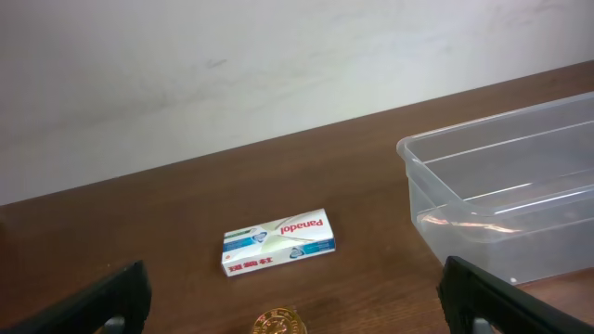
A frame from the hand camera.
Operator: I need the approach-axis distance from the fingertips to the box at x=290, y=239.
(a) 9.0 centimetres
(b) 18.8 centimetres
Robot: (b)
Operator: Looking at this frame, how far are the fingertips from the container at x=499, y=168?
(a) 16.3 centimetres
(b) 32.8 centimetres
(c) 65.8 centimetres
Robot: (b)
